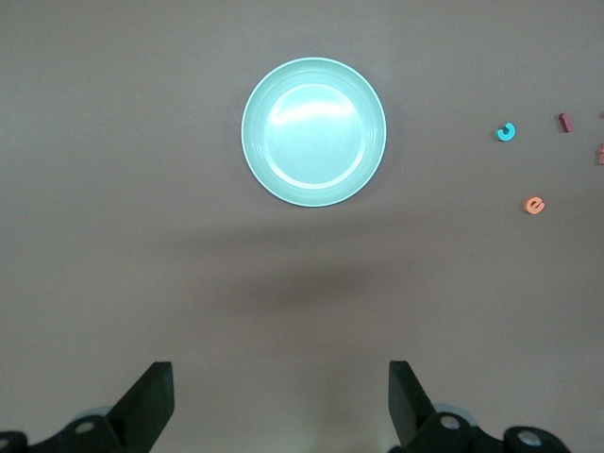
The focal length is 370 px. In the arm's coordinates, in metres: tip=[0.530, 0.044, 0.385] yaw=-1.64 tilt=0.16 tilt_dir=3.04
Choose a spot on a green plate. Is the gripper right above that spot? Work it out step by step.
Green plate: pixel (313, 126)
Spot straight below the gripper: (299, 207)
Error right in the picture ≈ 0.023 m
Error up in the picture ≈ 0.114 m
Picture right, in the arm's axes = (cos(yaw), sin(yaw)) = (cos(-1.64), sin(-1.64)) = (-0.069, -0.998)
Picture up, in the arm's axes = (-sin(yaw), cos(yaw)) = (0.998, -0.069)
Move = error right · picture right + error up · picture up = 0.023 · (-0.069, -0.998) + 0.114 · (0.998, -0.069) = (0.112, -0.031) m
New position = tip + move = (0.530, 0.044) + (0.112, -0.031) = (0.642, 0.013) m
Length of the move = √(0.112² + (-0.031)²) = 0.116 m
Lined up (within 0.02 m)? 0.116 ≥ 0.02, so no
